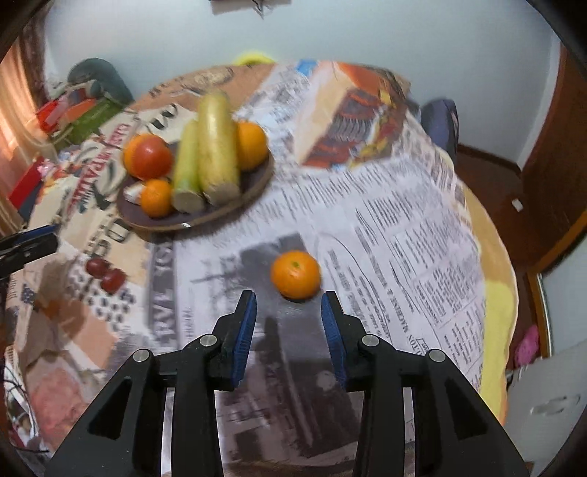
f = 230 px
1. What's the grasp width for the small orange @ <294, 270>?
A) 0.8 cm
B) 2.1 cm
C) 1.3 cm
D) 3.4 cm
D
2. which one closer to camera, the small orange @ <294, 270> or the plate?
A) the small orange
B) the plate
A
